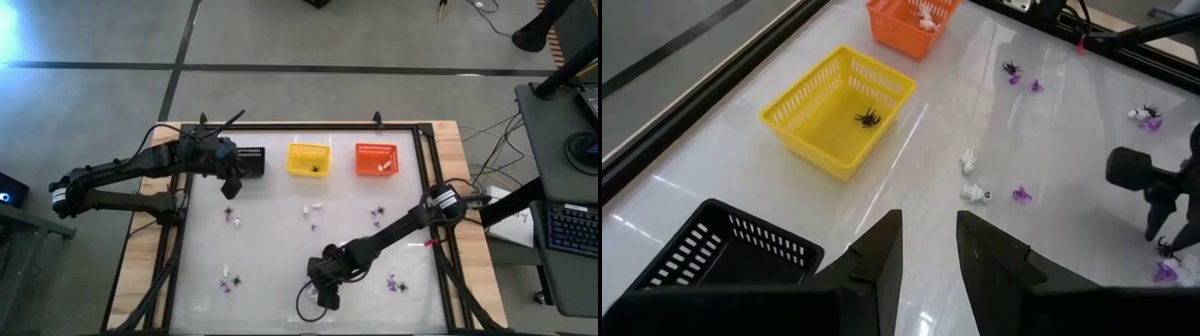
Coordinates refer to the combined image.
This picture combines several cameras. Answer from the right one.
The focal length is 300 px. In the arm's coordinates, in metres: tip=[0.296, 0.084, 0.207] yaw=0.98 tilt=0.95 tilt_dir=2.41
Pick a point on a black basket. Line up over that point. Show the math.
Black basket: pixel (734, 251)
Spot straight below the gripper: (875, 313)
Error right in the picture ~ -0.136 m
Error up in the picture ~ 0.050 m
Picture right, in the arm's axes = (cos(yaw), sin(yaw)) = (cos(0.98), sin(0.98)) = (0.557, 0.830)
Picture up, in the arm's axes = (-sin(yaw), cos(yaw)) = (-0.830, 0.557)
Move = error right * picture right + error up * picture up = -0.136 * (0.557, 0.830) + 0.050 * (-0.830, 0.557) = (-0.117, -0.085) m
Target = tip + move = (0.296, 0.084) + (-0.117, -0.085) = (0.179, -0.001) m
Distance to move = sqrt((-0.117)**2 + (-0.085)**2) = 0.145 m
Lined up already (within 0.02 m)? 0.145 >= 0.02, so no
